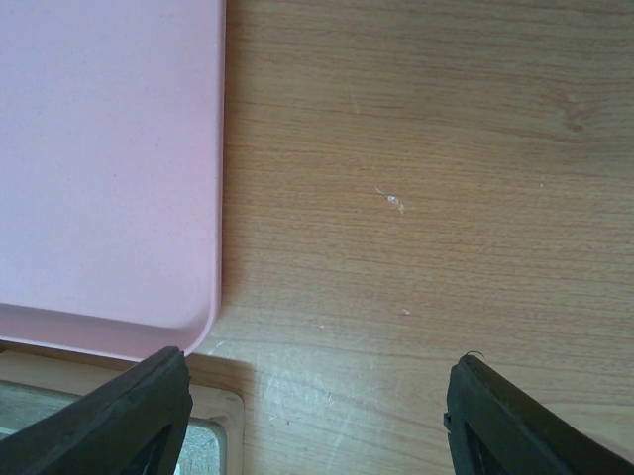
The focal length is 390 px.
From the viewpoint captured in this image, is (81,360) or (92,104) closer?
(92,104)

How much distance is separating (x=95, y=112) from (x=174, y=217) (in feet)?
0.182

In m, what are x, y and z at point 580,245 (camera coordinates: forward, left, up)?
(0.146, -0.099, -0.003)

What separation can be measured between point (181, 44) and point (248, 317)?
0.383 ft

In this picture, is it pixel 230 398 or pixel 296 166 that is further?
pixel 230 398

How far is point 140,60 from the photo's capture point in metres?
0.156

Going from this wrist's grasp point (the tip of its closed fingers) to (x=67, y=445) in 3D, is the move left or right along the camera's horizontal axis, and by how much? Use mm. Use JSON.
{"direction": "left", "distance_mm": 35}

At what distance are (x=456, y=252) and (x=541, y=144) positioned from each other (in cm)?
5.0

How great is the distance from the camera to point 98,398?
2.53 inches

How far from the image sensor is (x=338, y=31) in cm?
14.3

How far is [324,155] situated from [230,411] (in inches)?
4.70

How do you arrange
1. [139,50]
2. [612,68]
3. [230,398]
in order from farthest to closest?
[230,398] → [139,50] → [612,68]

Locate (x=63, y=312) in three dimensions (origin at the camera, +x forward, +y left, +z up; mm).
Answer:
(187, 124, -37)

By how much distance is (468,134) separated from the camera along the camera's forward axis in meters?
0.144

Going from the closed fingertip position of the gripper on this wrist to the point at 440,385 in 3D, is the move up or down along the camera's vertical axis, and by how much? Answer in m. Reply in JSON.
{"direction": "down", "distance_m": 0.030}

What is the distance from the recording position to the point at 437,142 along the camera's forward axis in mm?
146

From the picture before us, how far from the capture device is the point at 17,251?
0.606 ft

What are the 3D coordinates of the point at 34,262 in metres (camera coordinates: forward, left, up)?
(0.184, 0.136, -0.012)

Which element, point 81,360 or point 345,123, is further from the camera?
point 81,360

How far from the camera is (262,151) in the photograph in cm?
15.7

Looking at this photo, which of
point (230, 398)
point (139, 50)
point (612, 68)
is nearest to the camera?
point (612, 68)

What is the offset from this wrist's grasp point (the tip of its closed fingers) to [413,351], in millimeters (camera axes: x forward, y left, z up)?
(70, -40, -15)

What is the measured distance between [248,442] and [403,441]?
7.5 centimetres

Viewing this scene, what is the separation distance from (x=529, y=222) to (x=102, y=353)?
0.189 meters

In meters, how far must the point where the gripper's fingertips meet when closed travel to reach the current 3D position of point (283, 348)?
0.083

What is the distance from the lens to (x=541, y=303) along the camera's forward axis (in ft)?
0.500

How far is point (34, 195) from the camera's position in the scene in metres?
0.177
